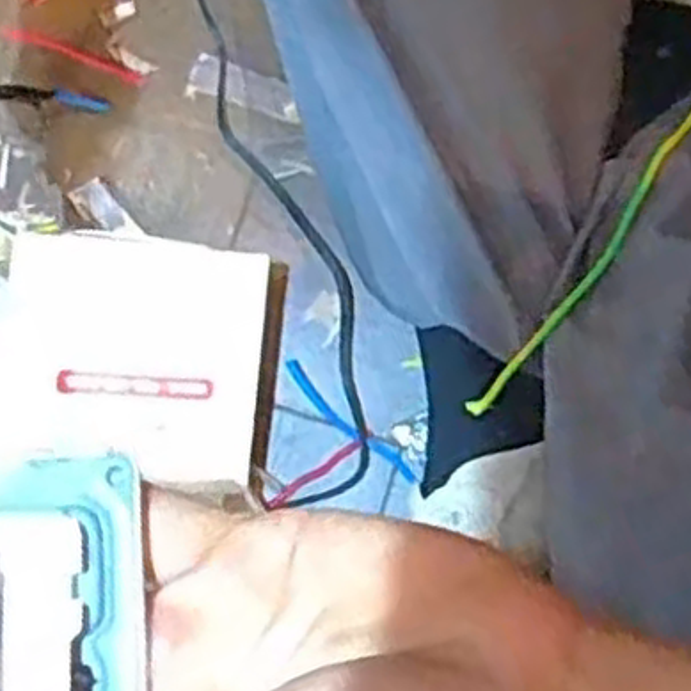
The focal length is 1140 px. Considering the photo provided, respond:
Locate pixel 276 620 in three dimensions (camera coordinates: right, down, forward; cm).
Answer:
(-1.5, 5.8, 25.3)

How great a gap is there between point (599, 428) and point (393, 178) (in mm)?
126

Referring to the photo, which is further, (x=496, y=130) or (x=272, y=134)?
(x=272, y=134)

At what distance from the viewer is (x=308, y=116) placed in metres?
0.503

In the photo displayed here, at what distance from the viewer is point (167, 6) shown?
56.3 cm

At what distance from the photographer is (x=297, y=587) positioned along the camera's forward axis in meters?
0.257

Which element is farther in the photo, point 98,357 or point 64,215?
point 64,215

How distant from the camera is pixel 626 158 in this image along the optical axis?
43.1cm

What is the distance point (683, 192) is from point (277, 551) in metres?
0.242

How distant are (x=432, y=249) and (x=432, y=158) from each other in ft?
0.121

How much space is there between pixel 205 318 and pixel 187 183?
123 millimetres

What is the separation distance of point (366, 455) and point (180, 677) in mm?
287

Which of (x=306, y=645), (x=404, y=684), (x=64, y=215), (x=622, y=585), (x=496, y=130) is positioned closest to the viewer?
(x=404, y=684)

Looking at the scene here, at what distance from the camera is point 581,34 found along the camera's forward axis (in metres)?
0.418

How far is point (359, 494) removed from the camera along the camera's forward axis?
0.522 metres

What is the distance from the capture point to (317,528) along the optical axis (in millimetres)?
261

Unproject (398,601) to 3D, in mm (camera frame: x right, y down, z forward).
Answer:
(11, 52, 241)

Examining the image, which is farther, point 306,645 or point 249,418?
point 249,418

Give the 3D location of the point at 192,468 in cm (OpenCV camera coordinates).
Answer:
(-5.8, 4.6, 44.9)

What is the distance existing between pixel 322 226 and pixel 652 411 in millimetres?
197

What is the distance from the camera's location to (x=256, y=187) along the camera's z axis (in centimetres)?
54.6

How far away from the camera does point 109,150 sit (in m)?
0.552

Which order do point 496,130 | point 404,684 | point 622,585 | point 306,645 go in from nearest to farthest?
point 404,684, point 306,645, point 622,585, point 496,130
